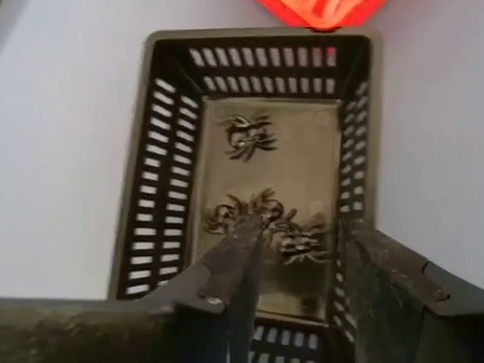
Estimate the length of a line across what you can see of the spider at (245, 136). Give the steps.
Actual size ≈ 2.7 cm
Opposite edges: (227, 139), (272, 134)
Apparent size = √((272 - 227)² + (139 - 134)²) = 45 px
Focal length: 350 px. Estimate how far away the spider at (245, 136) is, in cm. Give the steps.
Depth = focal length · actual size / apparent size = 350 · 2.7 / 45 = 21.0 cm
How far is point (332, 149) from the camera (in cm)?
20.0
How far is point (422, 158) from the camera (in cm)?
19.2
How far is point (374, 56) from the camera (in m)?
0.15
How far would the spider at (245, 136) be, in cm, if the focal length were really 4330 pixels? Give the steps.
Depth = focal length · actual size / apparent size = 4330 · 2.7 / 45 = 259.8 cm
